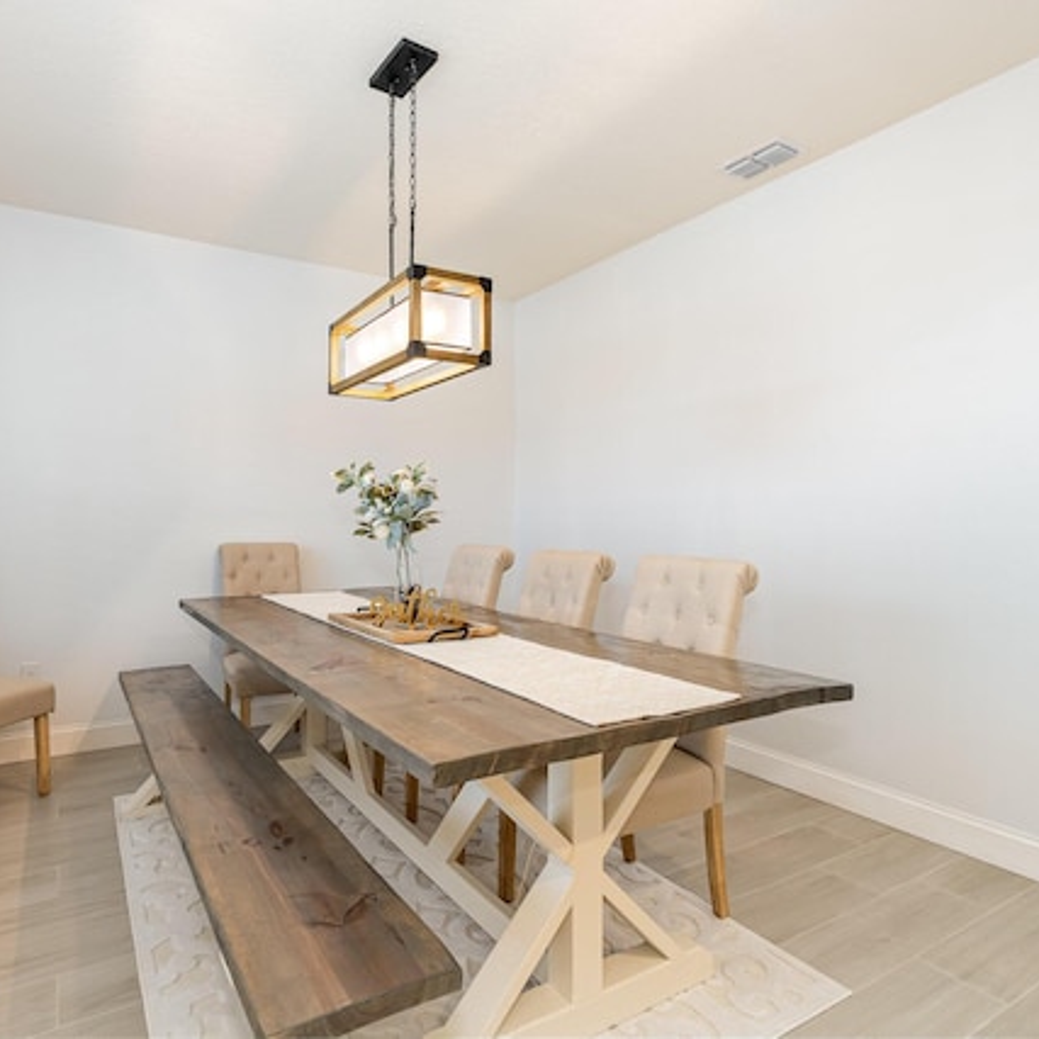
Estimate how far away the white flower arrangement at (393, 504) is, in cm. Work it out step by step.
Endpoints: (335, 491), (437, 492)
Actual size ≈ 33.9 cm
Size in pixels = √((437 - 335)² + (492 - 491)²) = 102 px
Focal length ≈ 690 px
Distance from the camera = focal length × actual size / size in pixels = 690 × 33.9 / 102 = 229.3 cm
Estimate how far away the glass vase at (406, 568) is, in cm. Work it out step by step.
Endpoints: (405, 536), (409, 601)
Actual size ≈ 23.4 cm
Size in pixels = √((409 - 405)² + (601 - 536)²) = 65 px
Distance from the camera = focal length × actual size / size in pixels = 690 × 23.4 / 65 = 248.4 cm
